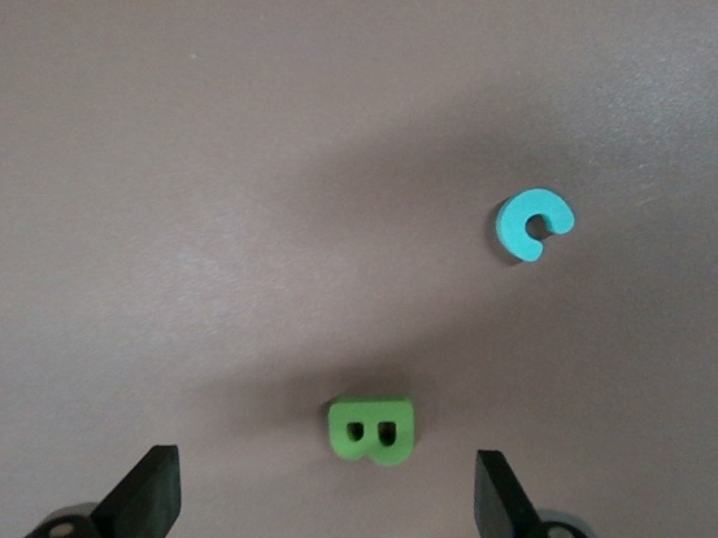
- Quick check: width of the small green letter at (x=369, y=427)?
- 31 millimetres.
